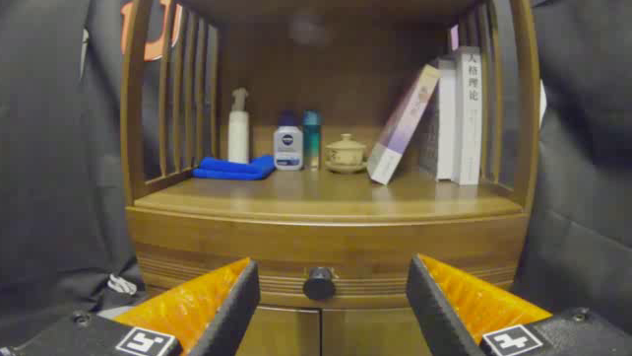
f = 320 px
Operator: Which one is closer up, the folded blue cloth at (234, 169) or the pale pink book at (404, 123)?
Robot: the pale pink book
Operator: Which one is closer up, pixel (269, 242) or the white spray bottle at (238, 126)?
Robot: pixel (269, 242)
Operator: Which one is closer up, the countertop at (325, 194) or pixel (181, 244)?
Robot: pixel (181, 244)
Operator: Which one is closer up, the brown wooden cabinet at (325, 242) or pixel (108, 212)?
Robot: the brown wooden cabinet at (325, 242)
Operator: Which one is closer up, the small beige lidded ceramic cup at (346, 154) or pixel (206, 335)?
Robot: pixel (206, 335)
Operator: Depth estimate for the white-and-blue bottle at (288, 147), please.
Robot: 65.1 cm
